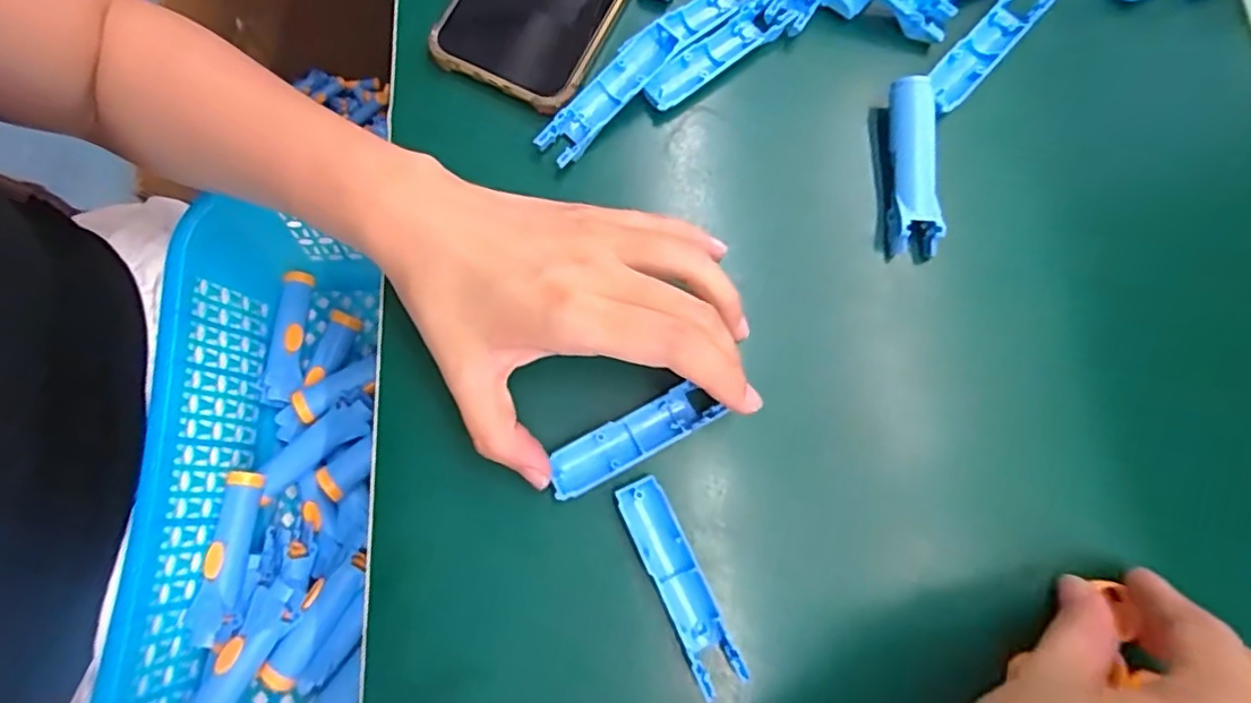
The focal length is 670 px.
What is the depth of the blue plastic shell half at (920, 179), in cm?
28.2
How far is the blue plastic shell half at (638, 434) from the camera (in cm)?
26.6
